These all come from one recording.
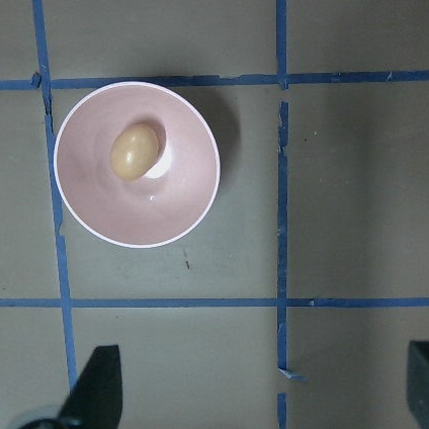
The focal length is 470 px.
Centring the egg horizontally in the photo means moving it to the right.
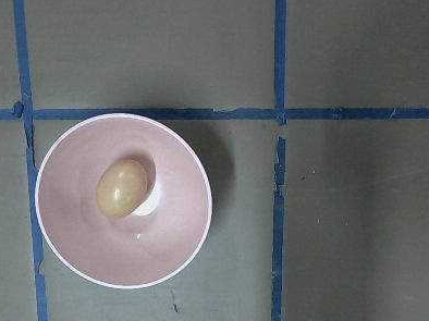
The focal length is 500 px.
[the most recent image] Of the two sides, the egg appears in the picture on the left.
